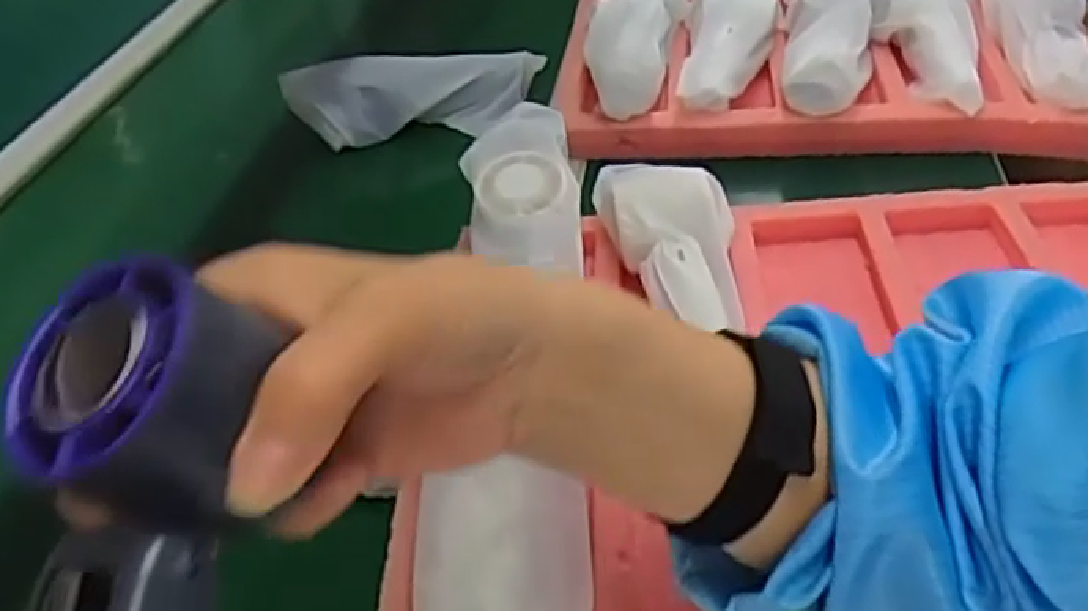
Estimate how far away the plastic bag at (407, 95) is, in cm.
78.4
